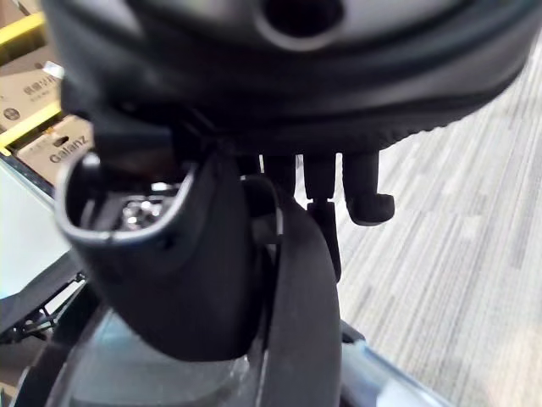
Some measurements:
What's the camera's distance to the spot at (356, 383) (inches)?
4.3 inches

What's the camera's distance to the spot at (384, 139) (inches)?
2.6 inches

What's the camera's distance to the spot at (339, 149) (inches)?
2.8 inches

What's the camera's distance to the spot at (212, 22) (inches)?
1.6 inches

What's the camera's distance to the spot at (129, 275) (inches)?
1.7 inches

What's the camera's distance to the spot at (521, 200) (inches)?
26.8 inches

